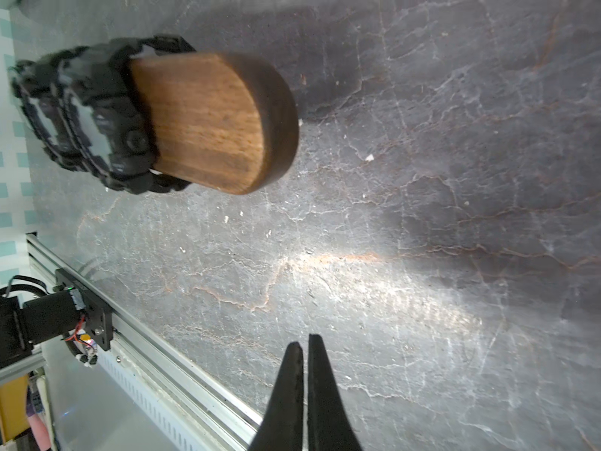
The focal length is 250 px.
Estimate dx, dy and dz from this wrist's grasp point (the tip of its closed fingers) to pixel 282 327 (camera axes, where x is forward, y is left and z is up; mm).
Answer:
(107, 15, -28)

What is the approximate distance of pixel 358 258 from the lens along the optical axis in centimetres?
16.1

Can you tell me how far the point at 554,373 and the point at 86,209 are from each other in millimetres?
520

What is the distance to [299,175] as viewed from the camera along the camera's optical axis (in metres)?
0.175

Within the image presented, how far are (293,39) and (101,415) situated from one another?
2.113ft

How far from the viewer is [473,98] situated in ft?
0.389

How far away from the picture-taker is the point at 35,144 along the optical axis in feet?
1.537

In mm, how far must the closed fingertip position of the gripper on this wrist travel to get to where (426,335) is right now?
88

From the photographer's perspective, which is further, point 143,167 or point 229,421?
point 229,421

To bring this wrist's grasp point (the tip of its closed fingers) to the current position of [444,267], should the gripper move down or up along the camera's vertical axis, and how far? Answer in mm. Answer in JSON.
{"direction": "up", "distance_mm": 27}

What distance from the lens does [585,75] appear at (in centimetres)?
9.9

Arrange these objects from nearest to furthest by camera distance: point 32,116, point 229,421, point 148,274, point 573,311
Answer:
1. point 573,311
2. point 32,116
3. point 229,421
4. point 148,274

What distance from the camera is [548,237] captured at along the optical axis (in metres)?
0.113

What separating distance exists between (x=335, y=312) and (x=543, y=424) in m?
0.112

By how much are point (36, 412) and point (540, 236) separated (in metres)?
1.072

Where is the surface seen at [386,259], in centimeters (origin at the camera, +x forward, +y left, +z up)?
(15.2, -5.2, -1.9)

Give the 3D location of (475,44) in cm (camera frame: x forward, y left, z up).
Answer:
(11.5, -8.2, 7.9)

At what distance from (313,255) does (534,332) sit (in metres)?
0.120

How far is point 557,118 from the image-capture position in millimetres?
105

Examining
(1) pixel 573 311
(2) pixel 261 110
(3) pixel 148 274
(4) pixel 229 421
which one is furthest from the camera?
(3) pixel 148 274

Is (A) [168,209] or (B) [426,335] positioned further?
(A) [168,209]

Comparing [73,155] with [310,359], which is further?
[73,155]

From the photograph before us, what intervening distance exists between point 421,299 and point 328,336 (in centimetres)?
7.0

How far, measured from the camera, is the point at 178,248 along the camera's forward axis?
26.4cm

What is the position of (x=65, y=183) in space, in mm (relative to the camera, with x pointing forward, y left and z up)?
(411, 384, 64)

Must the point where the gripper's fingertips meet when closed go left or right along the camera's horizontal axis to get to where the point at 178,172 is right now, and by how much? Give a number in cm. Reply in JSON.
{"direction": "left", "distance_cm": 5.7}

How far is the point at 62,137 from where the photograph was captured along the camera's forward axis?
138 mm
